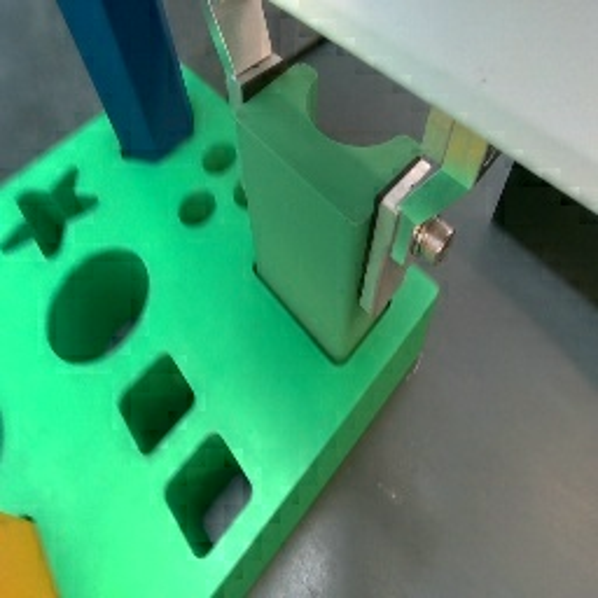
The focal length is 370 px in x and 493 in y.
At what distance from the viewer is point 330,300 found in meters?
0.14

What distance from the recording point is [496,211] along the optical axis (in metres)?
0.24

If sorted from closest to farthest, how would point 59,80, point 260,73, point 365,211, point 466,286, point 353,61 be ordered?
point 365,211
point 260,73
point 466,286
point 59,80
point 353,61

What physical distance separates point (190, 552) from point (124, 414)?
5.7 cm

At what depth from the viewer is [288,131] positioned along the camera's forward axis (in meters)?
0.13

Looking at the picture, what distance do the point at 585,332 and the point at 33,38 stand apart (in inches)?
15.36

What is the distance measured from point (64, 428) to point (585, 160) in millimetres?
186

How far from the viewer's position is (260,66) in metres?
0.14

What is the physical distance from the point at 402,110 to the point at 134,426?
0.876 feet

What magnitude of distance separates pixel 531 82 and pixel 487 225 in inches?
8.16

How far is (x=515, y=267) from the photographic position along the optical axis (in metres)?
0.23

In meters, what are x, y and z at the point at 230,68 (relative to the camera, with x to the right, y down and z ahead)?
(-0.022, -0.063, 0.131)

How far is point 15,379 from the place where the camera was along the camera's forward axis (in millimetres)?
170

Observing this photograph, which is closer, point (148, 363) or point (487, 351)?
point (148, 363)

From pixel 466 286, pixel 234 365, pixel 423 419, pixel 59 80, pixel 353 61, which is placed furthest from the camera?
pixel 353 61

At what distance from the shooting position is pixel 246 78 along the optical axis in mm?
132

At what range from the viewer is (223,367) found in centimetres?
16.2

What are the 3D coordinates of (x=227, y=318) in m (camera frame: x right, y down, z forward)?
(-0.030, 0.006, 0.173)

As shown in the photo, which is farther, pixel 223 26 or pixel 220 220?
pixel 220 220

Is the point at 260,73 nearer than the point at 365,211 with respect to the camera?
No

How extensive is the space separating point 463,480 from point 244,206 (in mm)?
164

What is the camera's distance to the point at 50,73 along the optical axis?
26.7 cm

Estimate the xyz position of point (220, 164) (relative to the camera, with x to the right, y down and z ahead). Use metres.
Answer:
(-0.046, -0.067, 0.237)
